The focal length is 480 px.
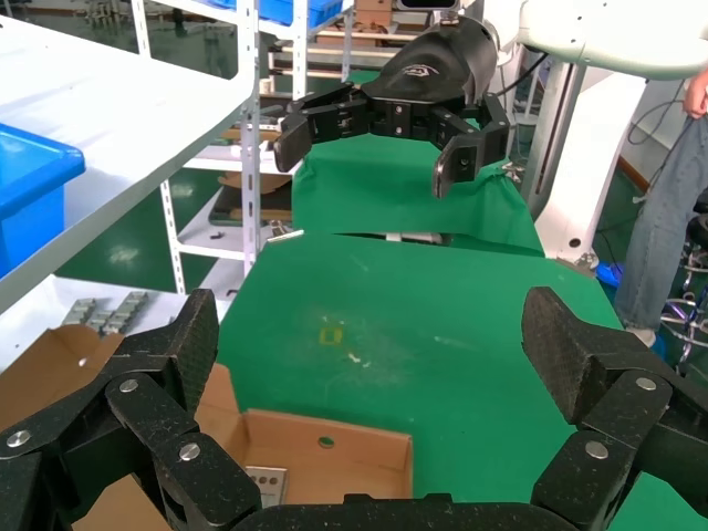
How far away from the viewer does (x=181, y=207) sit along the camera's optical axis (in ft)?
8.041

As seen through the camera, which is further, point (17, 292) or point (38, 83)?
point (38, 83)

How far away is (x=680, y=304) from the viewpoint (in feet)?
6.773

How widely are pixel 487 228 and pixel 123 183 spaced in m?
1.096

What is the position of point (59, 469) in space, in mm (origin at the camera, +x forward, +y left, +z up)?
(89, 57, -39)

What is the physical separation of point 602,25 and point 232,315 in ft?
1.875

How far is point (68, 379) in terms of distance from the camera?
429 mm

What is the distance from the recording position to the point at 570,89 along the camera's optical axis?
67.70 inches

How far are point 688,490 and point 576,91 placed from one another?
189.2 centimetres

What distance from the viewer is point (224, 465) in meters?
0.081

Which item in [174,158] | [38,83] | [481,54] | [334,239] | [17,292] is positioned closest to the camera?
[17,292]

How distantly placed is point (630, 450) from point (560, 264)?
0.846 meters

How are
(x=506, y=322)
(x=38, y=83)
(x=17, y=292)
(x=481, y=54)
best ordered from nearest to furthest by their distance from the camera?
(x=17, y=292), (x=481, y=54), (x=38, y=83), (x=506, y=322)

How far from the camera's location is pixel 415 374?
626 mm

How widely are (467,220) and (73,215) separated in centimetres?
115.9

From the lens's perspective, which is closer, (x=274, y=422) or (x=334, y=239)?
(x=274, y=422)

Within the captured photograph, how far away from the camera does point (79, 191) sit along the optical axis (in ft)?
1.329

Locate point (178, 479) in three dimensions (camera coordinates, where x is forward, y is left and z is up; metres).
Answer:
(0.078, 0.029, -0.035)

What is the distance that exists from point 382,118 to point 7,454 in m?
0.310

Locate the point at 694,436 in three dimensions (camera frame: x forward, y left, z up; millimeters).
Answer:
(97, -68, -34)

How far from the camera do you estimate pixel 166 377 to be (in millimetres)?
112

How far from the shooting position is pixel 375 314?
0.721 m

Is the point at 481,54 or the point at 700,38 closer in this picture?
the point at 481,54
